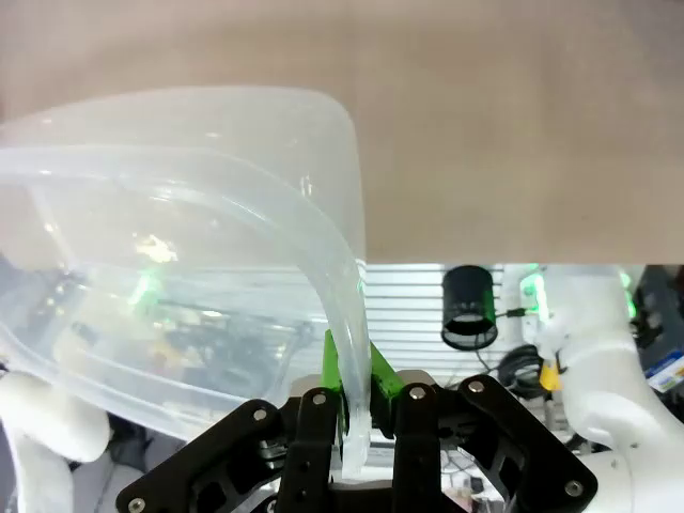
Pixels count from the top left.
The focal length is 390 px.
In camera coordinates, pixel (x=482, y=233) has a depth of 34 centimeters.
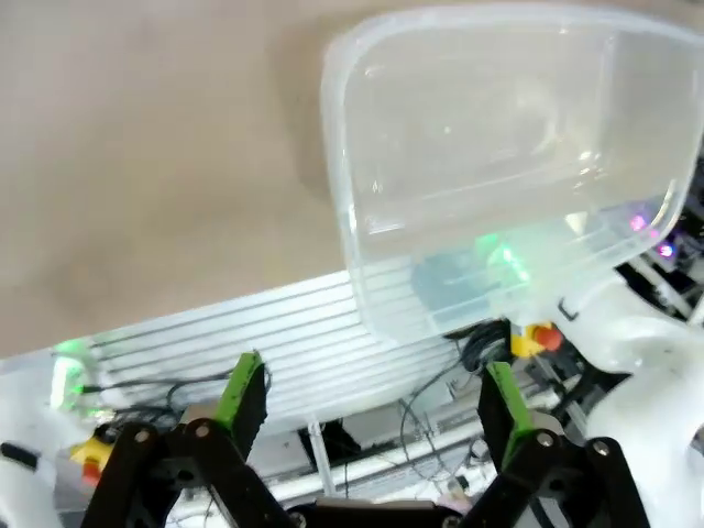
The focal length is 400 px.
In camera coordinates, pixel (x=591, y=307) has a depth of 43 centimeters.
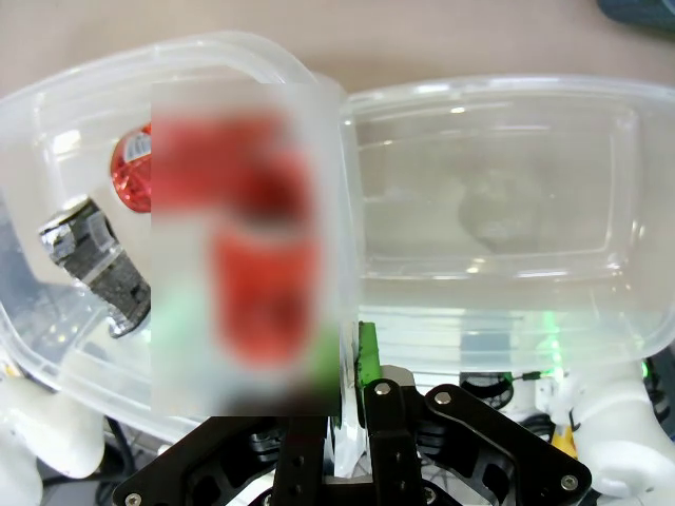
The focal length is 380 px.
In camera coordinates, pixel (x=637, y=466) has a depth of 27 centimeters.
